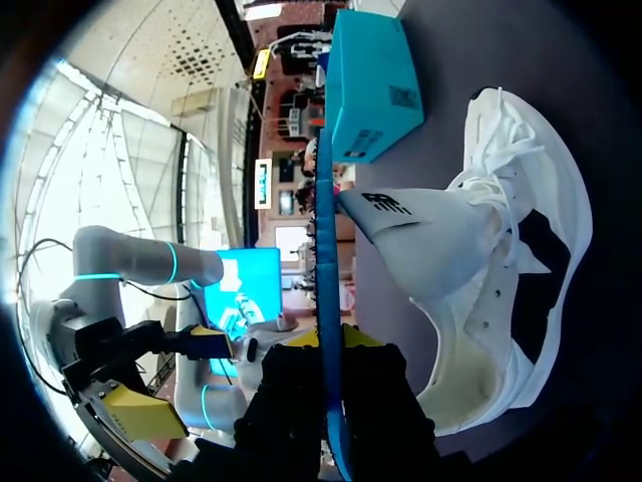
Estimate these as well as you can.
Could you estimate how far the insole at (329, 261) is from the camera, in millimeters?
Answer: around 81 mm
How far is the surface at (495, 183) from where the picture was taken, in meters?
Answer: around 0.091 m
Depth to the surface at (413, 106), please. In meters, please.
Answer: around 0.275 m
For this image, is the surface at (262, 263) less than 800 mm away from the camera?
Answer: no
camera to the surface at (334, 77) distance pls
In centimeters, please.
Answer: around 51.7 cm
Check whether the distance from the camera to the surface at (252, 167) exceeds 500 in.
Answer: no
